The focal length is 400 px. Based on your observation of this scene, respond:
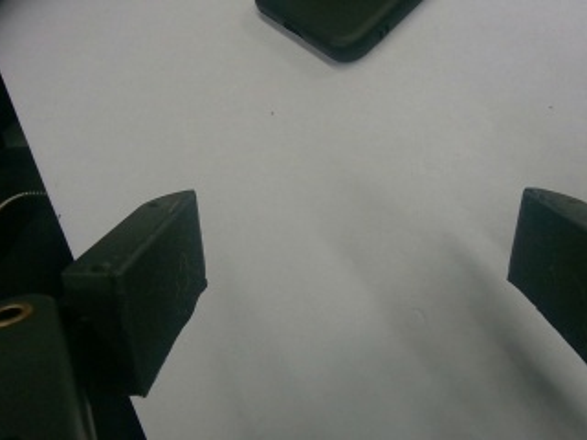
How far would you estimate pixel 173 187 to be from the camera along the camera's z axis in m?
0.187

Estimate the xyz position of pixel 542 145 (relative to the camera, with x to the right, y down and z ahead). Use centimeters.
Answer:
(8.6, -2.6, 13.0)

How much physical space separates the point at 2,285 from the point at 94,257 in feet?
0.688

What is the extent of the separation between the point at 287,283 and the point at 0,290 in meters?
0.182

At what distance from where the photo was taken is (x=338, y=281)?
141 mm

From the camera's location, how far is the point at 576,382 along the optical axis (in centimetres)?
10.3

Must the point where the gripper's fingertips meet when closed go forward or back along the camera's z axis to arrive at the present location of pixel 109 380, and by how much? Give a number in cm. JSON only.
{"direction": "back", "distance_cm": 4.0}

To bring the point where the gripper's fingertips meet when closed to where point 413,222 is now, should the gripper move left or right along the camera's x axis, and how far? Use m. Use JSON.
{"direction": "right", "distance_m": 0.023}

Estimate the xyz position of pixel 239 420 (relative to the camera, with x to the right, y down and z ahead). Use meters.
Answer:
(-0.018, 0.068, 0.136)

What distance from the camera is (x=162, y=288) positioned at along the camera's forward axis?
0.261ft

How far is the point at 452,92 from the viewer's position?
0.496 ft

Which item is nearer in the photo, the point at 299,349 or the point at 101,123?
the point at 299,349

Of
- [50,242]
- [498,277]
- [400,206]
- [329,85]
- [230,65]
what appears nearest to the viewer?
[498,277]

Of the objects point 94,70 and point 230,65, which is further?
point 94,70

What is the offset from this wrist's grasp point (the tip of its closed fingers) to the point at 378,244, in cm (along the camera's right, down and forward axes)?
(1.1, 0.2, 2.9)

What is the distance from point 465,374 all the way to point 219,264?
3.85 inches

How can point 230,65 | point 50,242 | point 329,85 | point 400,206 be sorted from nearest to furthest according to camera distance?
1. point 400,206
2. point 329,85
3. point 230,65
4. point 50,242

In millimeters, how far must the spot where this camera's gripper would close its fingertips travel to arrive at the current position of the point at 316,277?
38

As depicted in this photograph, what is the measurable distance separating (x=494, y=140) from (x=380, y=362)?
0.287 ft

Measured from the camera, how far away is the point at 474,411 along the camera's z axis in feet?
0.361

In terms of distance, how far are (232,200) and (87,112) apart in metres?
0.119

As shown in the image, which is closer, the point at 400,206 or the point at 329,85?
the point at 400,206

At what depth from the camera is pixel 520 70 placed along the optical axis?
0.144m

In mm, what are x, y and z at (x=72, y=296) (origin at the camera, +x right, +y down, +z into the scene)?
(-36, 13, 69)

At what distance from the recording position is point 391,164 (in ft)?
0.491

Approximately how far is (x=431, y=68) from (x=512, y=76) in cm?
3.1

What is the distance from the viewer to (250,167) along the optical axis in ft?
0.573
